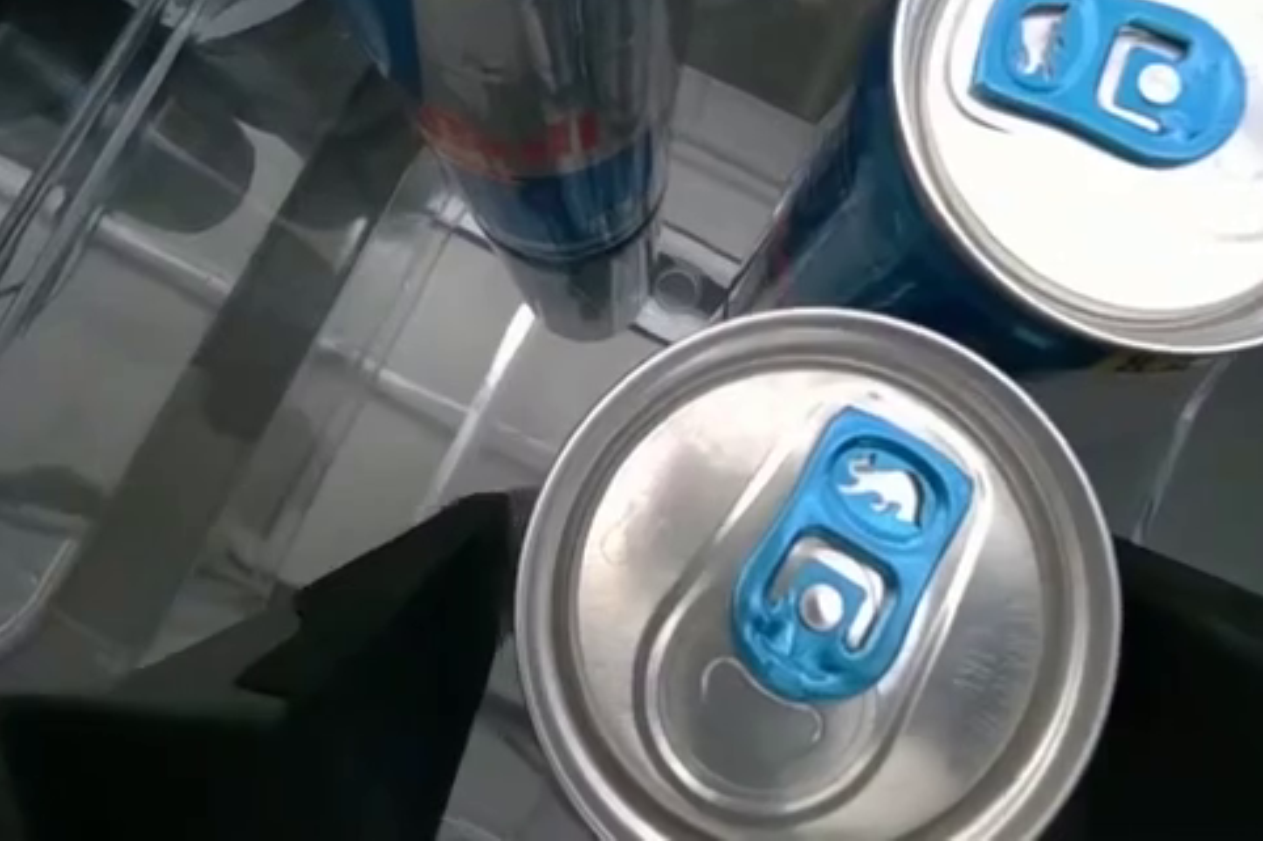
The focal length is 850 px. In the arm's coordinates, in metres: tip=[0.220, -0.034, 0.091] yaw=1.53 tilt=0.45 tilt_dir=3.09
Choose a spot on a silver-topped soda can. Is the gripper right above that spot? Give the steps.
Silver-topped soda can: pixel (821, 614)
Spot straight below the gripper: (749, 519)
Error right in the image ≈ 0.002 m
Error up in the image ≈ -0.004 m
Image right, in the arm's axes = (cos(yaw), sin(yaw)) = (cos(1.53), sin(1.53)) = (0.041, 0.999)
Image up, in the arm's axes = (-sin(yaw), cos(yaw)) = (-0.999, 0.041)
Move = error right · image right + error up · image up = 0.002 · (0.041, 0.999) + (-0.004) · (-0.999, 0.041) = (0.004, 0.002) m
Target = tip + move = (0.220, -0.034) + (0.004, 0.002) = (0.224, -0.032) m
Distance to move = √(0.004² + 0.002²) = 0.004 m
Lined up (within 0.02 m)? 0.004 < 0.02, so yes
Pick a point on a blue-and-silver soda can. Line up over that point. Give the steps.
Blue-and-silver soda can: pixel (1114, 182)
Spot straight below the gripper: (749, 519)
Error right in the image ≈ 0.033 m
Error up in the image ≈ 0.035 m
Image right, in the arm's axes = (cos(yaw), sin(yaw)) = (cos(1.53), sin(1.53)) = (0.041, 0.999)
Image up, in the arm's axes = (-sin(yaw), cos(yaw)) = (-0.999, 0.041)
Move = error right · image right + error up · image up = 0.033 · (0.041, 0.999) + 0.035 · (-0.999, 0.041) = (-0.034, 0.034) m
Target = tip + move = (0.220, -0.034) + (-0.034, 0.034) = (0.186, 0.000) m
Distance to move = √((-0.034)² + 0.034²) = 0.048 m
Lined up already (within 0.02 m)? 0.048 ≥ 0.02, so no
